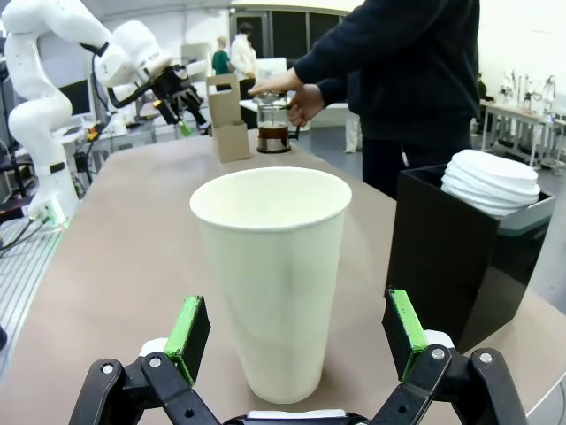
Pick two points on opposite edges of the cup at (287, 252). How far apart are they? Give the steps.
Physical size: about 14.1 cm
Edge pixels: (260, 168), (323, 359)
Apparent size = sqrt((323 - 260)^2 + (359 - 168)^2) = 201 px
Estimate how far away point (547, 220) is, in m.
0.220
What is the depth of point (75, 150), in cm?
207.7
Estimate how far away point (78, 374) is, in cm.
23.7
